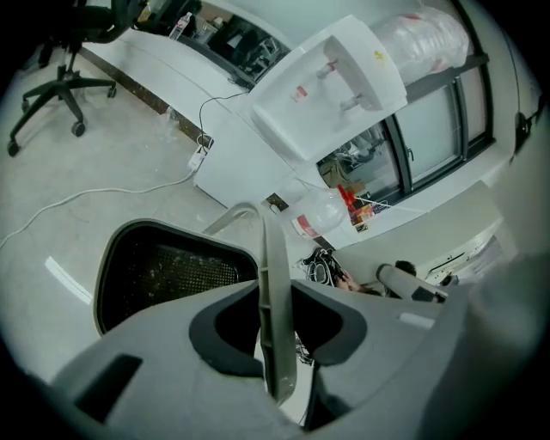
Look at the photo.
Q: Camera distance of the surface at (368, 262)?
(1) 1546 millimetres
(2) 2306 millimetres
(3) 695 millimetres
(4) 1036 millimetres
A: (4)
Q: Hey, which is nearer the camera, the surface at (259, 146) or the surface at (276, 212)?
(1) the surface at (259, 146)
(2) the surface at (276, 212)
A: (1)
Q: Please tell me whether the surface at (159, 216) or the surface at (377, 199) is farther from the camera.
(1) the surface at (377, 199)
(2) the surface at (159, 216)
A: (1)
Q: What's the distance to the surface at (246, 198) from the camera position?
(1) 576 millimetres
(2) 1171 millimetres
A: (1)
